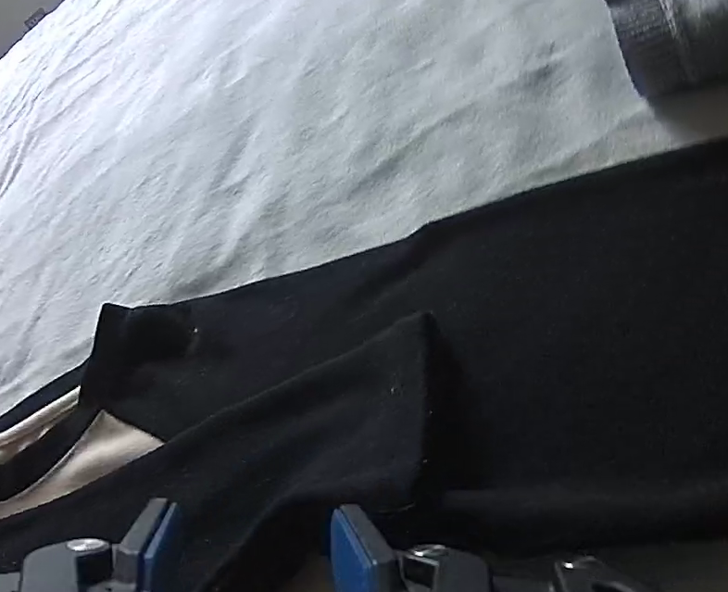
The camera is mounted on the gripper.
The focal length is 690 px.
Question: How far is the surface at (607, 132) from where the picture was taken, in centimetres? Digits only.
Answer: 24.9

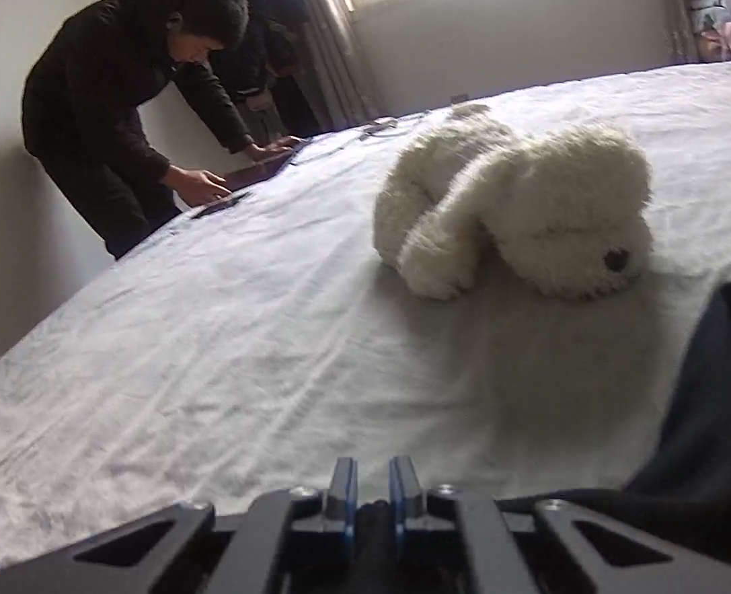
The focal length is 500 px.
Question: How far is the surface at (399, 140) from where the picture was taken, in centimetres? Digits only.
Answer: 108.7

